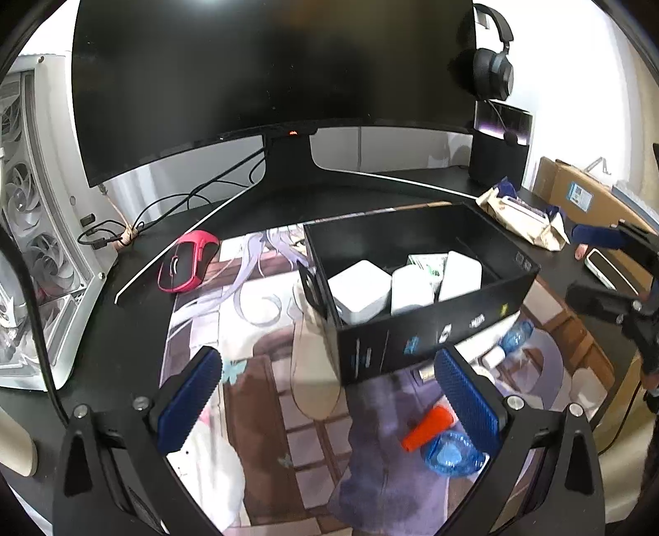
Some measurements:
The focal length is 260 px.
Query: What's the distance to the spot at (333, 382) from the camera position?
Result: 18 centimetres.
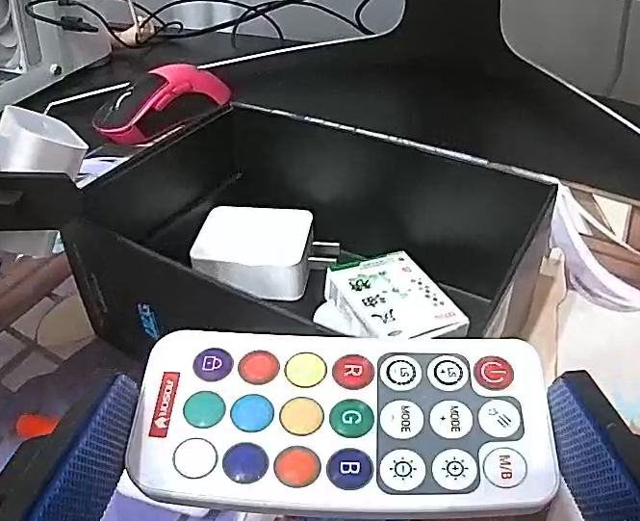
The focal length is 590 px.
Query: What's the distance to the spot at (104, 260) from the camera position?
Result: 22 centimetres.
